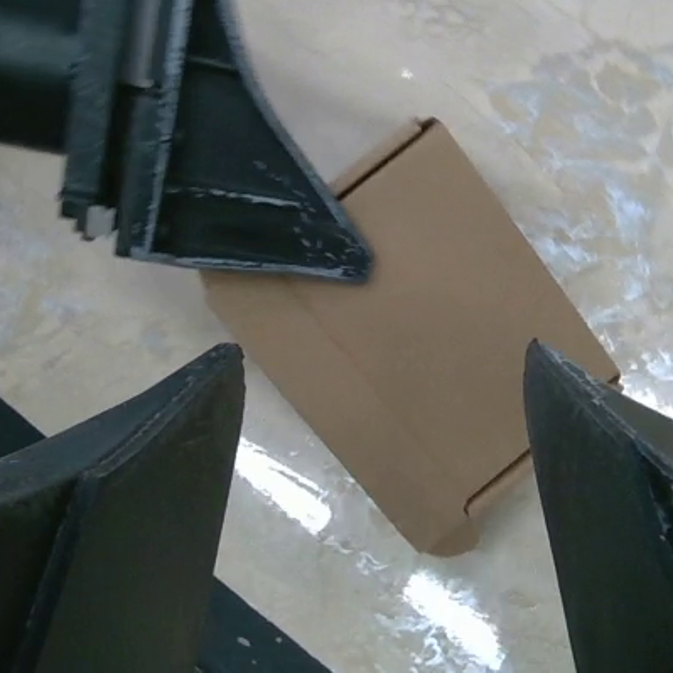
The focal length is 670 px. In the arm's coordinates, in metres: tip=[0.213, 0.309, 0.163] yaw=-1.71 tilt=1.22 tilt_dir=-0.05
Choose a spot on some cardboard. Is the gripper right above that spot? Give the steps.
Cardboard: pixel (402, 365)
Spot straight below the gripper: (459, 419)
Offset right in the image ≈ -0.018 m
Offset up in the image ≈ 0.019 m
Image right, in the arm's axes = (cos(yaw), sin(yaw)) = (cos(-1.71), sin(-1.71)) = (-0.139, -0.990)
Image up, in the arm's axes = (-sin(yaw), cos(yaw)) = (0.990, -0.139)
Move = offset right * image right + offset up * image up = -0.018 * (-0.139, -0.990) + 0.019 * (0.990, -0.139) = (0.021, 0.015) m
Goal = tip + move = (0.213, 0.309) + (0.021, 0.015) = (0.234, 0.324) m
Length of the move = sqrt(0.021^2 + 0.015^2) = 0.026 m
Lined up (within 0.02 m)? 0.026 >= 0.02, so no
